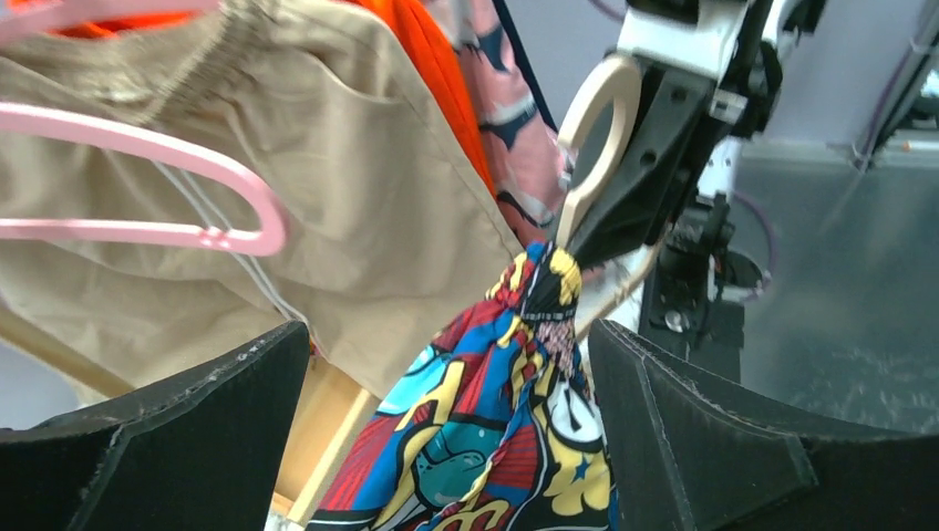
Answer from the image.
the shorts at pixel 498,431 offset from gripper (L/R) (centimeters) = right by 1.8
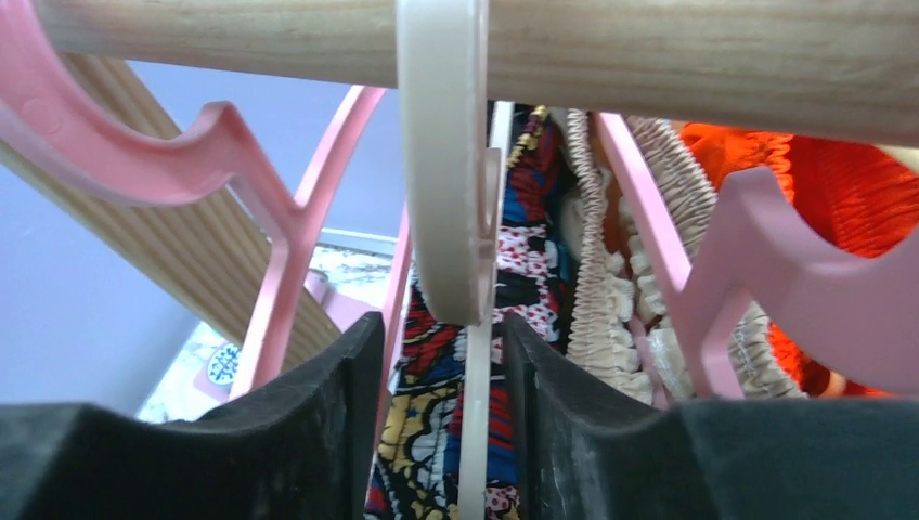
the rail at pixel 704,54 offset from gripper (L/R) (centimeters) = right by 3.5
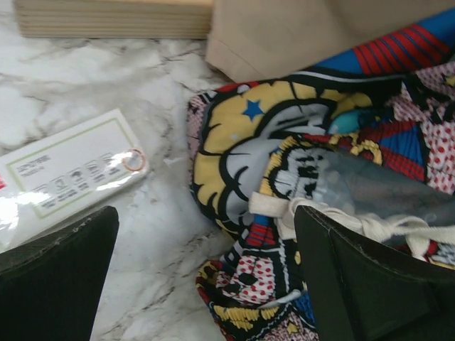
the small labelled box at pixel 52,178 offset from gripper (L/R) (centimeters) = left by 10.6
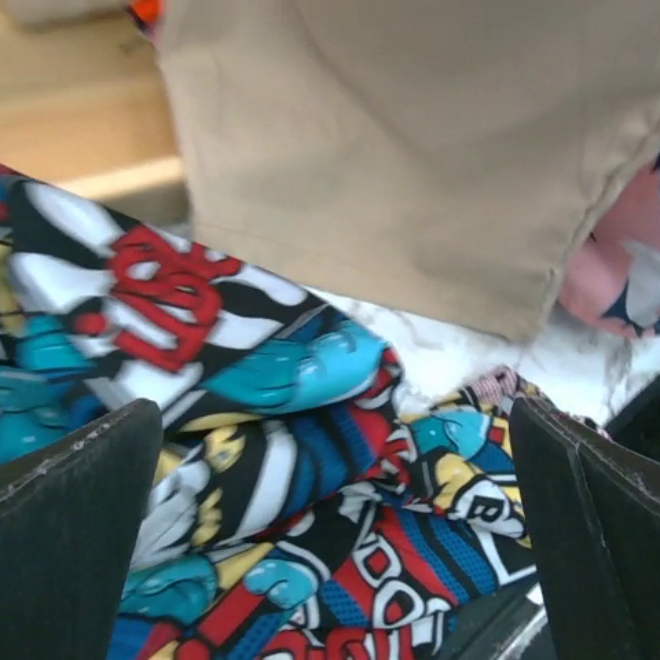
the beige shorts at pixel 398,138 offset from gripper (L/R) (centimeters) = right by 3.0
